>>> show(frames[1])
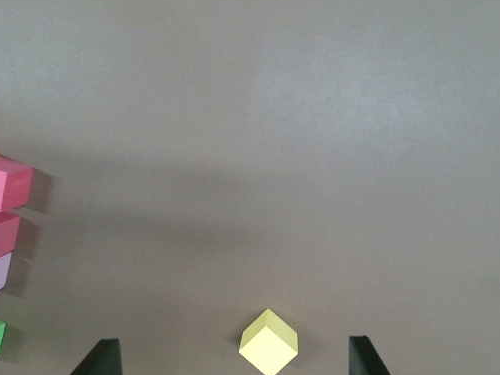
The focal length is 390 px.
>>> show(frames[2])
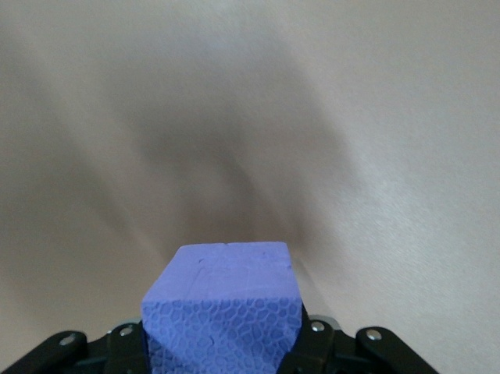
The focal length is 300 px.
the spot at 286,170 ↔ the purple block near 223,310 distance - 3.9 in
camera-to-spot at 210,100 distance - 7.4 in
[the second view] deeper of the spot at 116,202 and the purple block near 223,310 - the spot at 116,202
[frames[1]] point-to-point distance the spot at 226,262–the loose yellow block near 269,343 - 5.3 in
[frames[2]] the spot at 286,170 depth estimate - 7.3 in
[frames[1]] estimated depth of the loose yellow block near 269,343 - 21.6 in
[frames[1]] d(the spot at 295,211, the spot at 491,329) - 14.0 in
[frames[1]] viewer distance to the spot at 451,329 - 22.8 in
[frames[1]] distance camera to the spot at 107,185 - 23.4 in
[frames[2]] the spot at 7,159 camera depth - 8.6 in
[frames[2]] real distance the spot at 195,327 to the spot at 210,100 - 5.2 in
